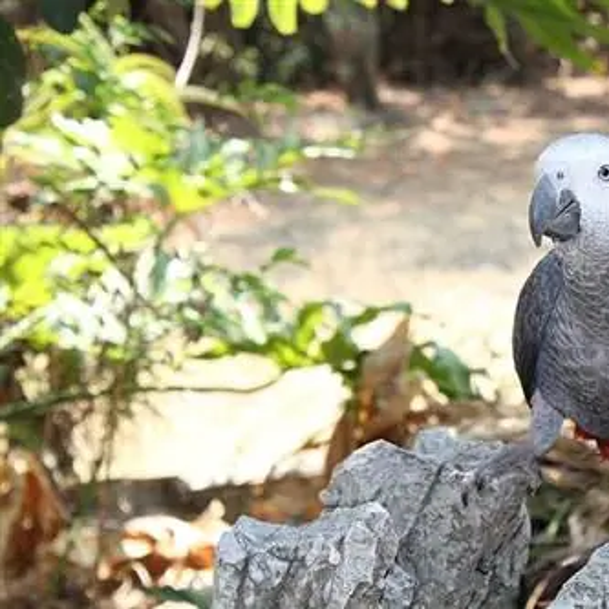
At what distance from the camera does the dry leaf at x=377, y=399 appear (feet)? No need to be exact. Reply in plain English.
The estimated depth of the dry leaf at x=377, y=399 from the camera is 7 feet.

